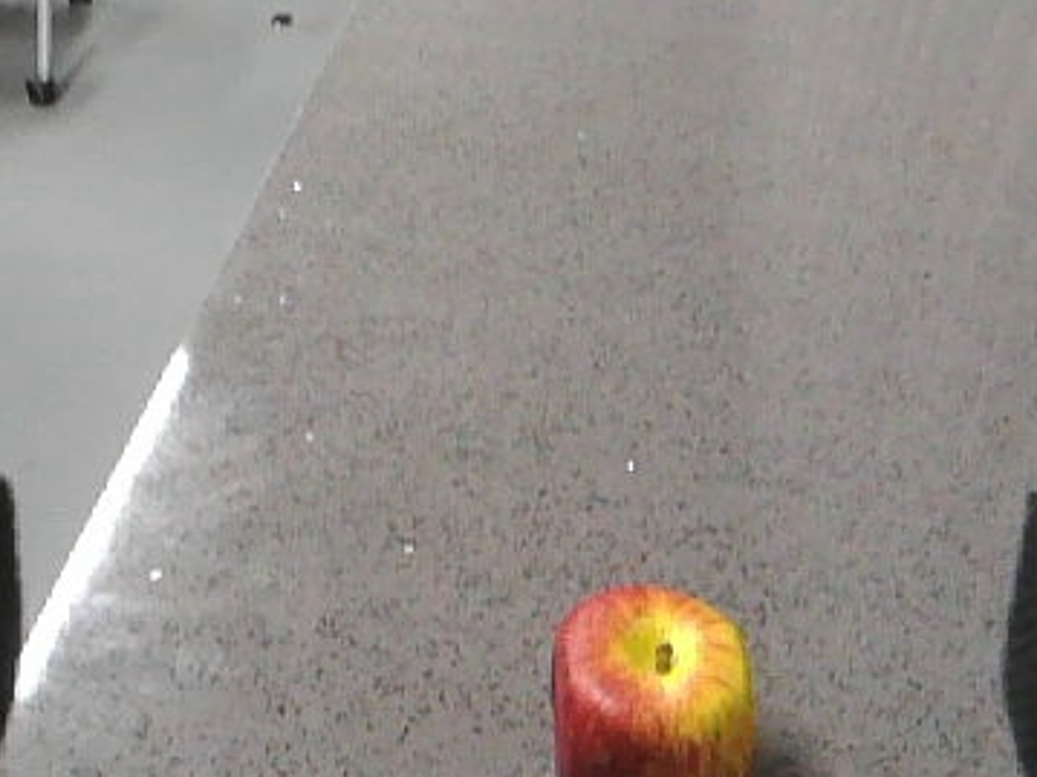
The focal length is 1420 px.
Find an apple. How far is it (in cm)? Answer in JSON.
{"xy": [651, 665], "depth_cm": 45.1}
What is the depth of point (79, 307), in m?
2.16
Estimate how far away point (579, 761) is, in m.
0.44
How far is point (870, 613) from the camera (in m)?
0.56
